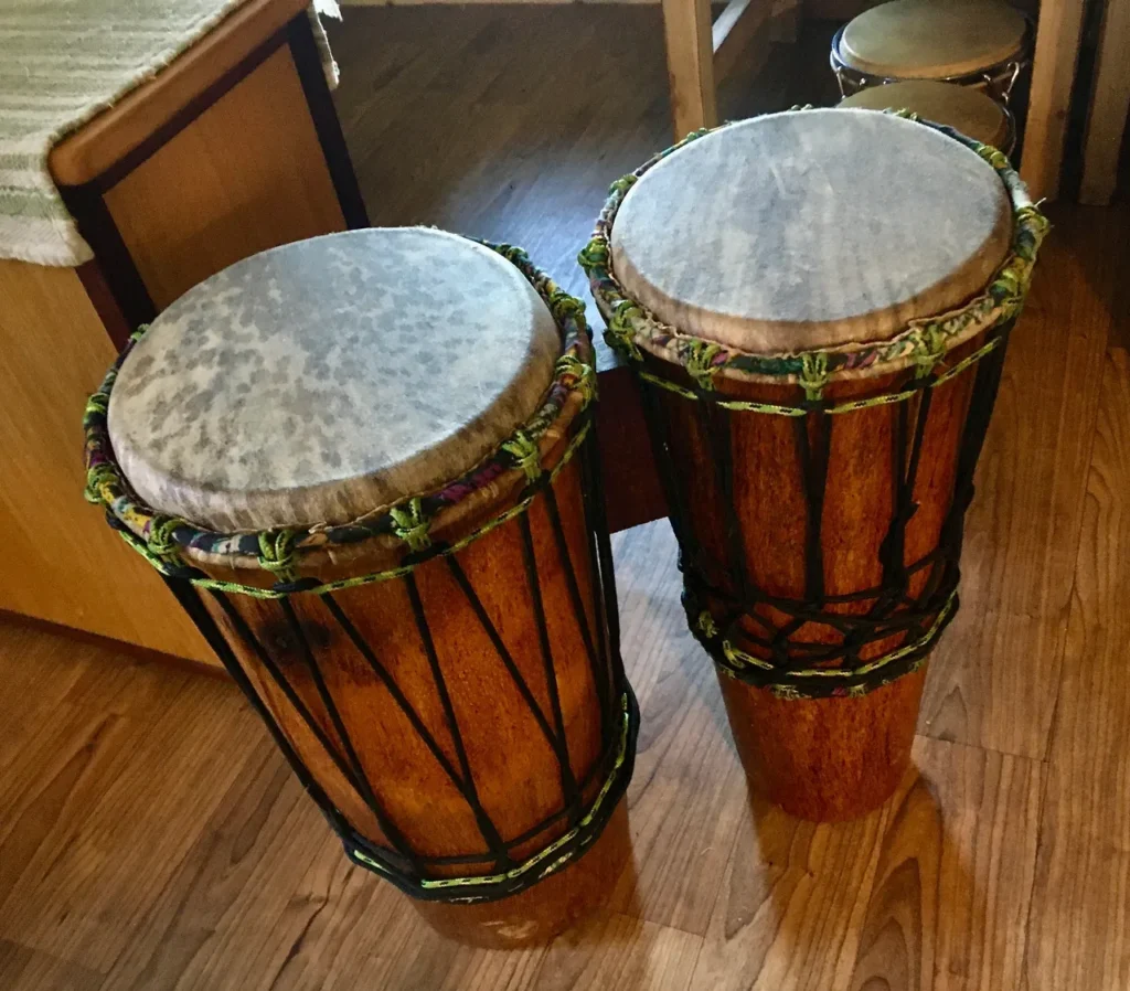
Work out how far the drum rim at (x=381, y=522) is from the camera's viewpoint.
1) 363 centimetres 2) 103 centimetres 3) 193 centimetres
2)
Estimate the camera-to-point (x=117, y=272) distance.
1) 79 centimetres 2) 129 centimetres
2)
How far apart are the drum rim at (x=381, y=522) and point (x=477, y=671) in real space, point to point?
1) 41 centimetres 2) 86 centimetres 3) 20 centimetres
3)
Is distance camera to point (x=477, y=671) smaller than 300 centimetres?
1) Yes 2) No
1)
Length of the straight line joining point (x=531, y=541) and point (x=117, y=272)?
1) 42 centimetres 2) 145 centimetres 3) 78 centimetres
1)
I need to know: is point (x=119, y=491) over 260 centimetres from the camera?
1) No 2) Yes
1)
